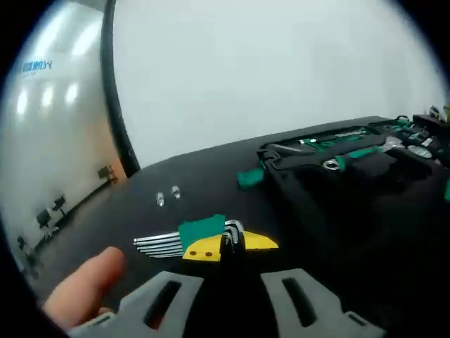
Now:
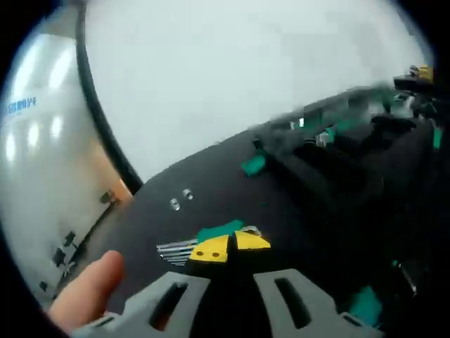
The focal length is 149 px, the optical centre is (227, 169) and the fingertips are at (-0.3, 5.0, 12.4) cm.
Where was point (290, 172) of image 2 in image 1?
[284, 197]
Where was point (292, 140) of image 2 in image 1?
[298, 160]
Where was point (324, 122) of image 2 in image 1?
[335, 148]
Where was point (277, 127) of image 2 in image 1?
[284, 142]
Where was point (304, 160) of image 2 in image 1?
[304, 188]
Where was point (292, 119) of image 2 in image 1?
[302, 136]
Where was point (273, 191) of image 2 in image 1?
[262, 212]
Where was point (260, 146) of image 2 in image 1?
[263, 158]
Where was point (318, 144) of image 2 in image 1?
[324, 171]
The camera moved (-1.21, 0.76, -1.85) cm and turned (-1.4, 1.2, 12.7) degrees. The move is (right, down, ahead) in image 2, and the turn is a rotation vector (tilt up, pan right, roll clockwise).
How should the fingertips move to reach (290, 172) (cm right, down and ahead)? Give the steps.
Match in image 1: (284, 197)
Lens distortion: small
Without the rotation = (284, 197) rotated by (1.4, -1.2, -12.7) degrees = (285, 180)
Parallax in y = 180 − 172 = 8 px, too small to triangulate
Depth ≈ 13.7 cm
Right of the camera ≈ 6.1 cm
Down from the camera ≈ 0.3 cm
From the fingertips = (right, down, depth) − fingertips = (6.1, 0.3, 13.7) − (-0.3, 5.0, 12.4) = (6.4, -4.7, 1.3) cm
Is that point where the fingertips would close? no
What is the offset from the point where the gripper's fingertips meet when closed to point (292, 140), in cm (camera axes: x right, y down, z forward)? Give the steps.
Match in image 1: (298, 160)
Lens distortion: small
Without the rotation = (298, 160) rotated by (1.4, -1.2, -12.7) degrees = (290, 142)
Parallax in x = 290 − 292 = -2 px, too small to triangulate
Depth ≈ 19.0 cm
Right of the camera ≈ 9.0 cm
Down from the camera ≈ -4.0 cm
From the fingertips = (right, down, depth) − fingertips = (9.0, -4.0, 19.0) − (-0.3, 5.0, 12.4) = (9.3, -9.0, 6.6) cm
Is that point where the fingertips would close? no
